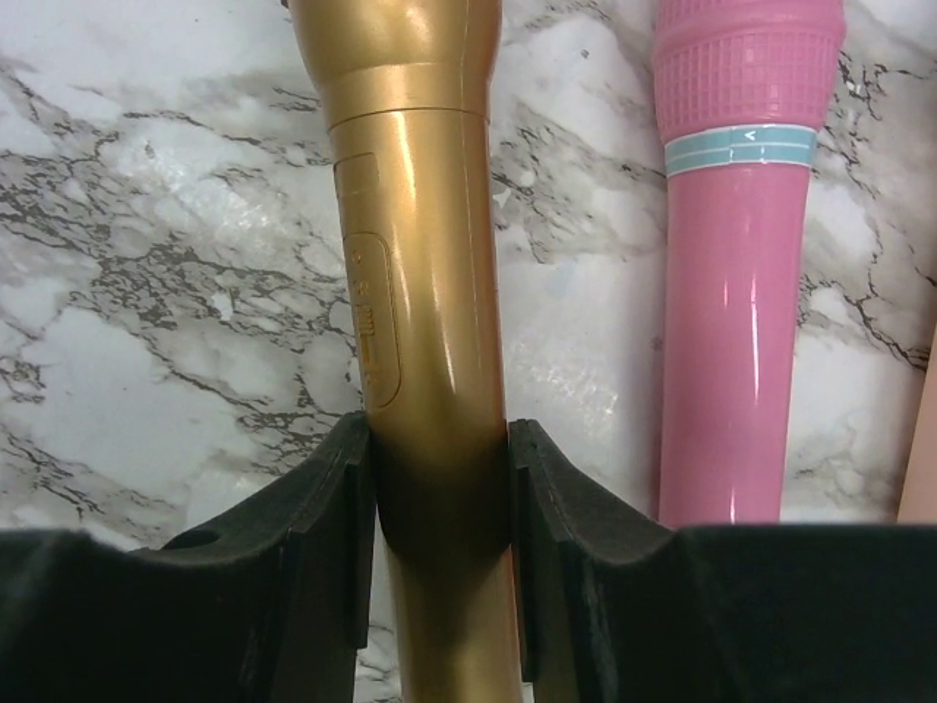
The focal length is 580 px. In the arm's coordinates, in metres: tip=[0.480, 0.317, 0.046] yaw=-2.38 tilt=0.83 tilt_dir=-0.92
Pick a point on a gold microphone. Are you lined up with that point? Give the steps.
Gold microphone: pixel (417, 293)
Going straight down, the gripper lands at: (448, 430)
Gap right in the image ~ -0.008 m
Gap up in the image ~ 0.034 m
Image right, in the arm's axes = (cos(yaw), sin(yaw)) = (cos(-2.38), sin(-2.38)) = (-0.724, -0.690)
Image up, in the arm's axes = (-sin(yaw), cos(yaw)) = (0.690, -0.724)
Move = gap right * image right + gap up * image up = -0.008 * (-0.724, -0.690) + 0.034 * (0.690, -0.724) = (0.029, -0.019) m
Goal = tip + move = (0.480, 0.317) + (0.029, -0.019) = (0.509, 0.298) m
Distance to move = sqrt(0.029**2 + (-0.019)**2) = 0.035 m
Lined up (within 0.02 m)? 0.035 >= 0.02, so no
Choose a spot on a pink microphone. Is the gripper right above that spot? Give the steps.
Pink microphone: pixel (732, 249)
Going straight down, the gripper lands at: (448, 430)
Gap right in the image ~ 0.071 m
Gap up in the image ~ 0.046 m
Image right, in the arm's axes = (cos(yaw), sin(yaw)) = (cos(-2.38), sin(-2.38)) = (-0.724, -0.690)
Image up, in the arm's axes = (-sin(yaw), cos(yaw)) = (0.690, -0.724)
Move = gap right * image right + gap up * image up = 0.071 * (-0.724, -0.690) + 0.046 * (0.690, -0.724) = (-0.020, -0.082) m
Goal = tip + move = (0.480, 0.317) + (-0.020, -0.082) = (0.460, 0.235) m
Distance to move = sqrt((-0.020)**2 + (-0.082)**2) = 0.084 m
Lined up (within 0.02 m)? 0.084 >= 0.02, so no
